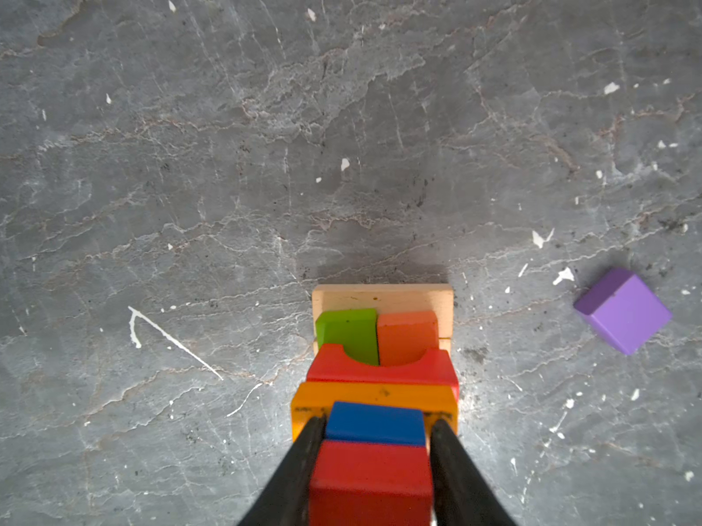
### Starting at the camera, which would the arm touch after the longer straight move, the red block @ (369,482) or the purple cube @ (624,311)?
the purple cube

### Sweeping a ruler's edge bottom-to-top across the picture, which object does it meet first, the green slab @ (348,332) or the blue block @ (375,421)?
the blue block

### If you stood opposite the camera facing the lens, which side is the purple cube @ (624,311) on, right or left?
left

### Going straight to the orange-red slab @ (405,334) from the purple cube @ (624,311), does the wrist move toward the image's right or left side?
left

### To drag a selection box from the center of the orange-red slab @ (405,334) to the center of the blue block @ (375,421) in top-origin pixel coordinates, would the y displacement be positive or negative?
positive

